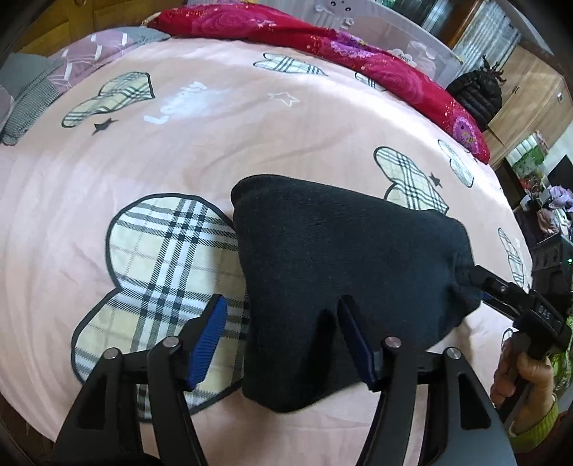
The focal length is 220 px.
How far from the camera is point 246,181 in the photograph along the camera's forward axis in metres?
0.159

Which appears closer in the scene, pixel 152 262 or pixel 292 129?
pixel 152 262

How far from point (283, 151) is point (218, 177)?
9.8 centimetres

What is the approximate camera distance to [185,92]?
0.289m

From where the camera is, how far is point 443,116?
60.3cm

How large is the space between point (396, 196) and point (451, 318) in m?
0.201

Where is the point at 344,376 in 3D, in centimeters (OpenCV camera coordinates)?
(3.7, 7.9, 10.9)

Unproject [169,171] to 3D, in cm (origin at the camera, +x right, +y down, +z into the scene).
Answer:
(-12.1, -7.5, 20.9)

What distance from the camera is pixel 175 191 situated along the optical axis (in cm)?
20.1

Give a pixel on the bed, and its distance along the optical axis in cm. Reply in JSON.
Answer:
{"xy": [179, 143], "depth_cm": 23.2}

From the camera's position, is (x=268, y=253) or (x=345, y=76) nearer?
(x=268, y=253)

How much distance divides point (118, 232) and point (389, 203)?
239mm

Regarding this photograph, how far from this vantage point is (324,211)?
14.5cm

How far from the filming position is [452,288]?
0.529 feet

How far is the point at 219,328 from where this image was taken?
3.89 inches

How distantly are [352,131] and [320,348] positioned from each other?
1.217 ft

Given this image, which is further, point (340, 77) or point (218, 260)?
point (340, 77)

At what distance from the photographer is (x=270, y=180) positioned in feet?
0.509
